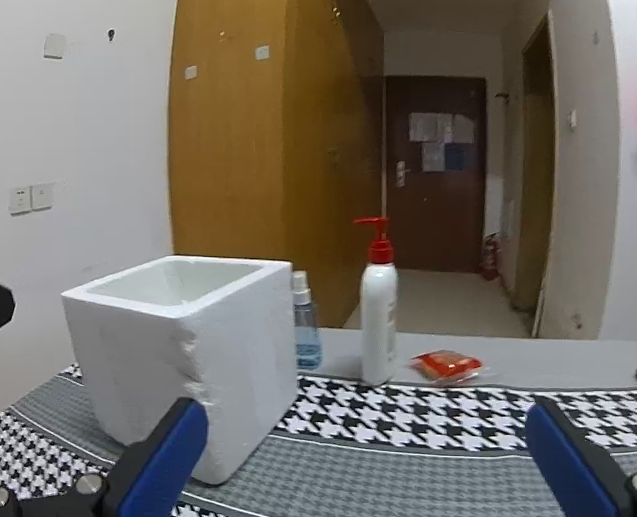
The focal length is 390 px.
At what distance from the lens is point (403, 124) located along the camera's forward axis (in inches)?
145.79

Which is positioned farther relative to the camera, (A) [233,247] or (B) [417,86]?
(B) [417,86]

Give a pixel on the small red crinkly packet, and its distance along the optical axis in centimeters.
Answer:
(447, 366), 43.5 centimeters

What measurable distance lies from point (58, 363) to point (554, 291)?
227.8 centimetres

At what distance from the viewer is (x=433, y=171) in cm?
370.9

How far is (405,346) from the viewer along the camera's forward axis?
1.781ft

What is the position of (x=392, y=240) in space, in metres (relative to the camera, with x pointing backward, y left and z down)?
(-3.986, -0.769, -0.195)

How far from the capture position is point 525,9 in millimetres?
2095

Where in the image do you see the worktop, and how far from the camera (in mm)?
(428, 497), 258 mm

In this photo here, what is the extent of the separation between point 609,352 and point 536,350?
128 mm

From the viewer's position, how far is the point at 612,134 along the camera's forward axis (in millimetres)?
1038

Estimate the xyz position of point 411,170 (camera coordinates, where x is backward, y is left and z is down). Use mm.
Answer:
(-3779, -931, -908)

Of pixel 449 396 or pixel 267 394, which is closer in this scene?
pixel 267 394

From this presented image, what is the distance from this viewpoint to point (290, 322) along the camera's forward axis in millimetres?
399

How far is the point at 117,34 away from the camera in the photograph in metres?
1.215

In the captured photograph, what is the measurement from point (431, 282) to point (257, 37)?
9.006ft

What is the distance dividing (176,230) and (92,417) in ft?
4.745

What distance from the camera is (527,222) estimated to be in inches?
99.13
